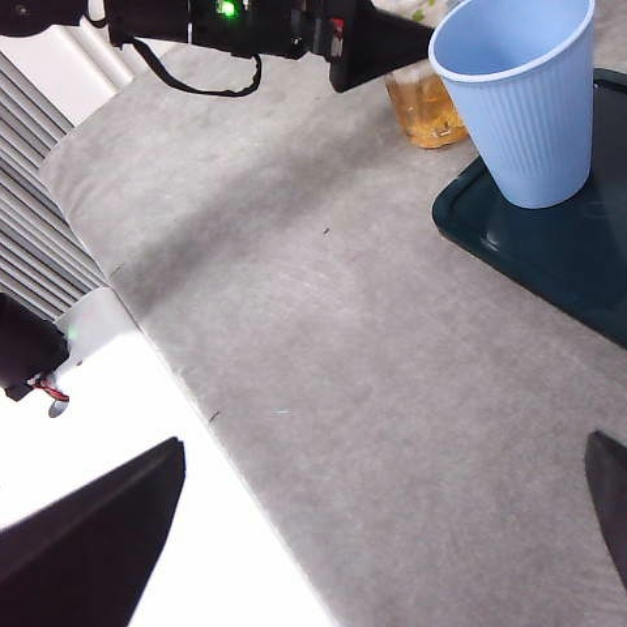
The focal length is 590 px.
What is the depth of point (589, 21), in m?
0.28
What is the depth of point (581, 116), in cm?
31.8
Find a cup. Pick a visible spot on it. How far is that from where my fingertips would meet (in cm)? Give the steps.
Where the fingertips would meet: pixel (390, 453), depth ~ 12.3 cm
Cup: pixel (524, 97), depth ~ 29.1 cm
Ahead = object depth - fingertip depth = 29.1 - 12.3 = 16.8 cm
Right of the fingertips ~ 6.7 cm
Down from the fingertips ~ -13.5 cm
Straight-line distance = sqrt(ahead**2 + right**2 + down**2) = sqrt(16.8**2 + 6.7**2 + (-13.5)**2) = 22.6 cm
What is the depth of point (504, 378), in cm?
31.8
